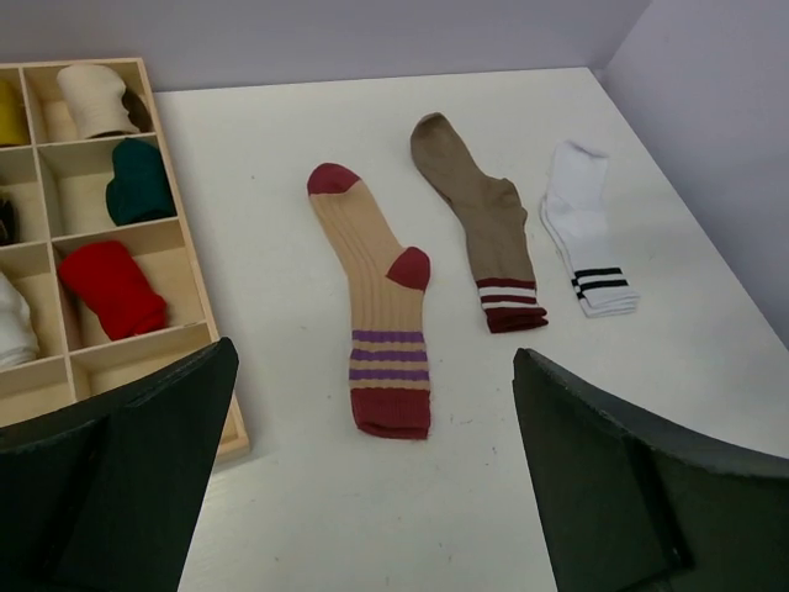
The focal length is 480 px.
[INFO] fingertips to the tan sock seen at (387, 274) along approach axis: 11 in.
